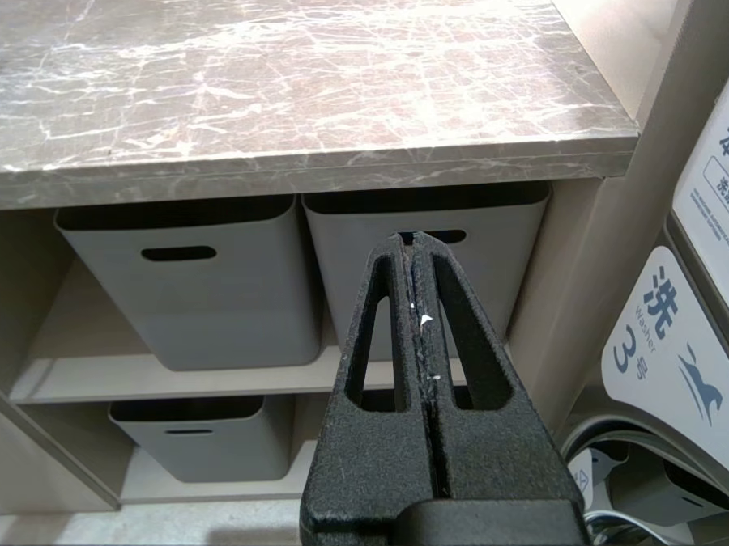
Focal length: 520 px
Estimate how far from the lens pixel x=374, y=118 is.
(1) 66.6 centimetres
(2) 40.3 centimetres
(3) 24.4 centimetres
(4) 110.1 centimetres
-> 2
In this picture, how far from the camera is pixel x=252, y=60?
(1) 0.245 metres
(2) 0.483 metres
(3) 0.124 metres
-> 2
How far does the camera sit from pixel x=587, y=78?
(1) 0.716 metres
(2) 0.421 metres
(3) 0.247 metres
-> 2
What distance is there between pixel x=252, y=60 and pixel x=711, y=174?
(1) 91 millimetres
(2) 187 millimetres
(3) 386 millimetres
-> 3
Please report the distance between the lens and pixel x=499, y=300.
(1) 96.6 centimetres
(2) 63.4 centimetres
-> 2
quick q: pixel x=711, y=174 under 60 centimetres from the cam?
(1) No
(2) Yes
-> 2
